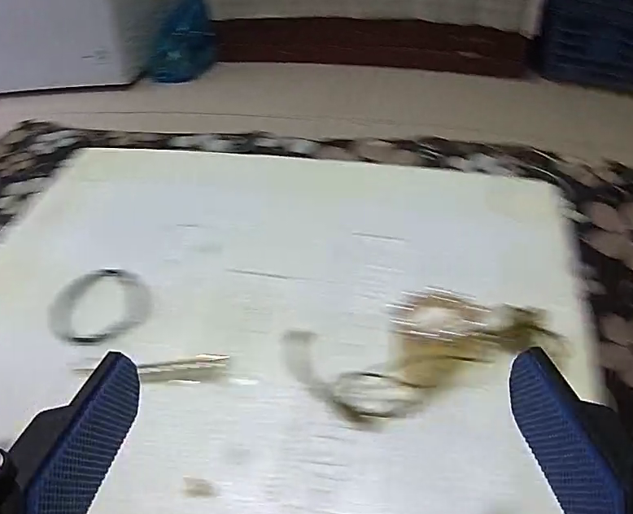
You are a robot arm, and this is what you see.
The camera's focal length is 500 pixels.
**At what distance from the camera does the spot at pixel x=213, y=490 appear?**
0.167 metres.

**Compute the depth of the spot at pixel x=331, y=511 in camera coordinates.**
0.160 metres.

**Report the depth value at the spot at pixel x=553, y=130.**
1.312 metres.

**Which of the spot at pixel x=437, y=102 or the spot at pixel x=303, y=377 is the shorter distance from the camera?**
The spot at pixel x=303, y=377.

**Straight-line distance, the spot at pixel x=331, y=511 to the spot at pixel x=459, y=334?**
0.091 metres.

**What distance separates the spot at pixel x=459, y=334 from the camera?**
0.205 metres.

